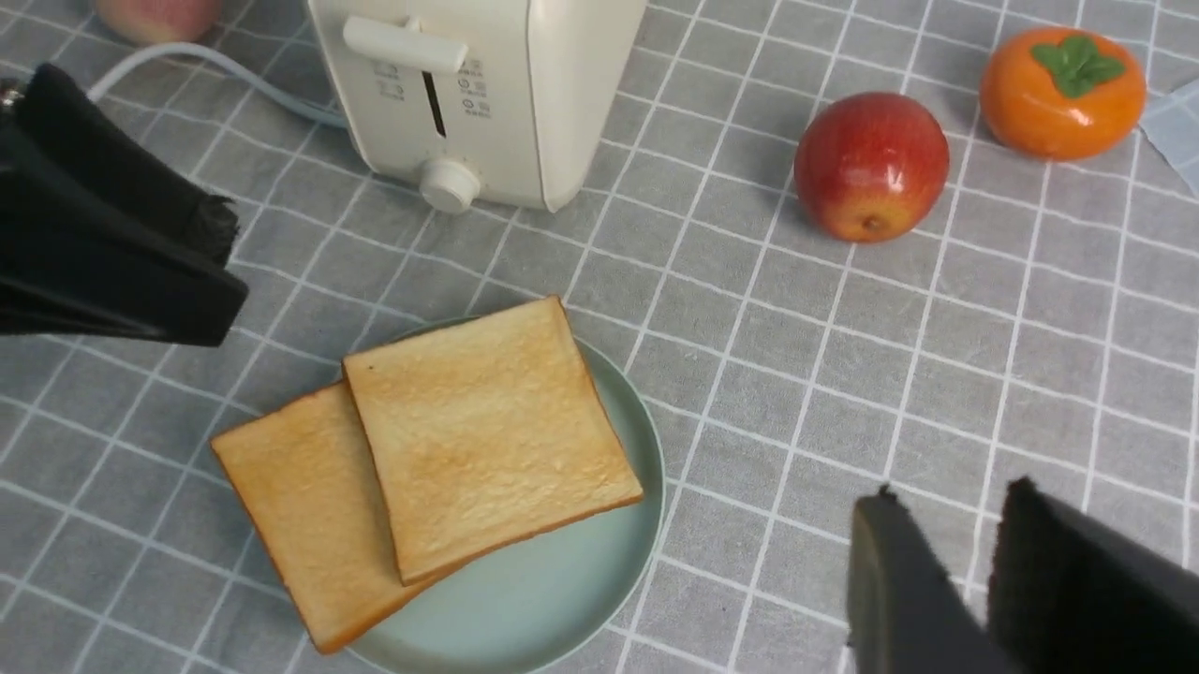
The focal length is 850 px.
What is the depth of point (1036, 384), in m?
0.460
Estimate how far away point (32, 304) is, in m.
0.224
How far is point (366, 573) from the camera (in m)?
0.387
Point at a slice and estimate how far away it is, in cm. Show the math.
Pixel: (501, 464)
Edges: (376, 472), (596, 392)
Size in the image = √((596 − 376)² + (472 − 392)²) = 234 px
Actual size ≈ 11.1 cm
Depth = focal length × actual size ÷ size in the image = 850 × 11.1 ÷ 234 = 40.3 cm
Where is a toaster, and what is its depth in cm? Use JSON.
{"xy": [476, 80], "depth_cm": 39.8}
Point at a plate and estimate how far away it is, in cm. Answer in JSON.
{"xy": [522, 607], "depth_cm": 41.0}
